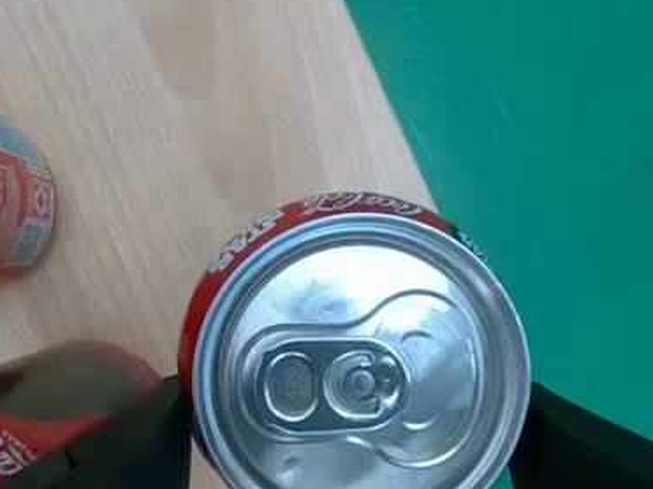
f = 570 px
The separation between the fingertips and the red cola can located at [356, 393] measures 1.6 cm.
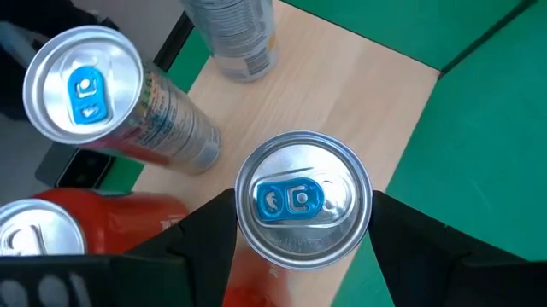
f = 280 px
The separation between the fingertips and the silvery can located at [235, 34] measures 12.6 cm.
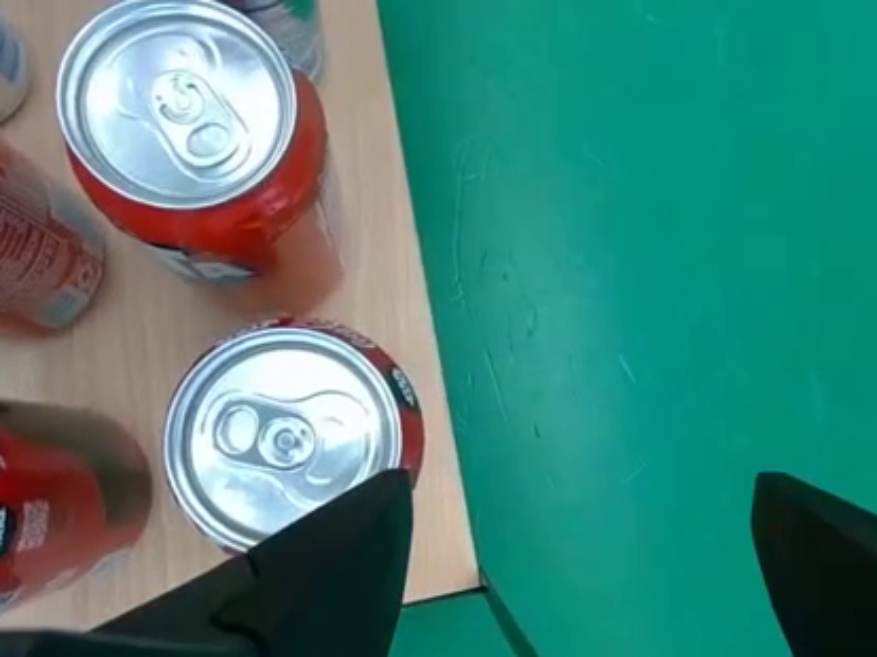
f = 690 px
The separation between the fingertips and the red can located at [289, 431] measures 8.1 cm.
